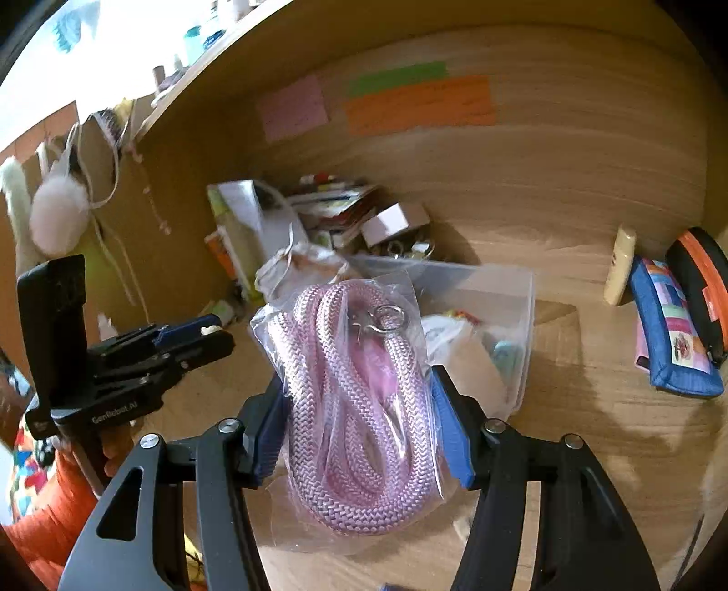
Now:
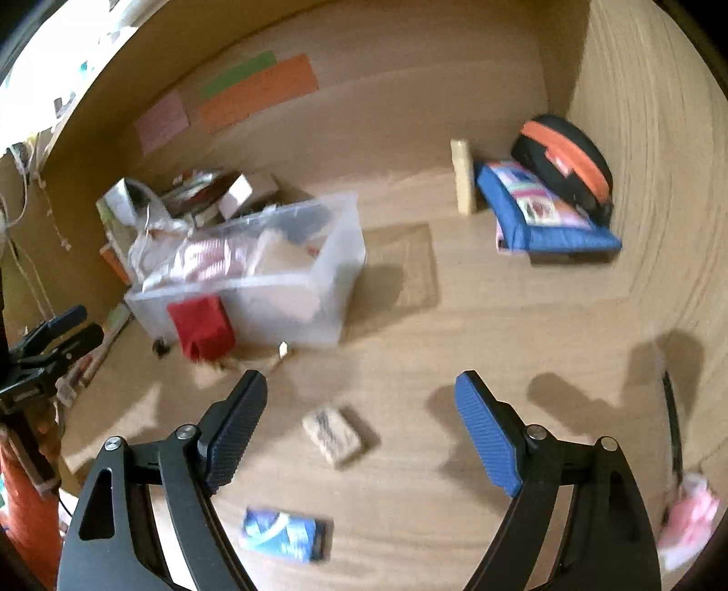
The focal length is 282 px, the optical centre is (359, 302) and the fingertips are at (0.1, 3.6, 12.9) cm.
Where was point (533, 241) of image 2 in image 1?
[671, 381]
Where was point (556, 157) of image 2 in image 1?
[710, 299]
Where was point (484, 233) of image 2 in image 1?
[624, 334]
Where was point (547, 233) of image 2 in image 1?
[681, 375]
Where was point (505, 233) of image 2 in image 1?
[651, 360]
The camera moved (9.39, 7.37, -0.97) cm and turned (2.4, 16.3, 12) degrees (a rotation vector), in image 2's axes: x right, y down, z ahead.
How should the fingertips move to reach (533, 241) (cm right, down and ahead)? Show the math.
In image 1: (671, 381)
Lens distortion: too large to triangulate
Depth ≈ 20.1 cm
Right of the camera ≈ 14.7 cm
Down from the camera ≈ -5.1 cm
From the fingertips = (right, down, depth) - fingertips = (14.7, -5.1, 20.1) - (0.1, 3.6, 12.9) = (14.6, -8.7, 7.2) cm
Between the fingers? no
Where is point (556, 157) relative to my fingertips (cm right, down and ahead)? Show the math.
In image 1: (710, 299)
Lens distortion: significant, but it mostly cancels in the depth
With the camera's turn undone = (710, 299) rotated by (-2.4, -16.3, -12) degrees = (551, 262)
Shift in y = 262 - 157 = 105 px
Pixels from centre = 262 - 302 = -40 px
Depth = (focal length · move down - pixels from centre · move ahead) / shift = (282 · 7.37 - (-40) · (-0.97)) / 105 = (2078.34 - 38.8) / 105 = 2039.54 / 105 = 19.4 cm
Right of the camera ≈ 18.8 cm
Down from the camera ≈ -13.9 cm
From the fingertips = (right, down, depth) - fingertips = (18.8, -13.9, 19.4) - (0.1, 3.6, 12.9) = (18.7, -17.5, 6.5) cm
Between the fingers? no
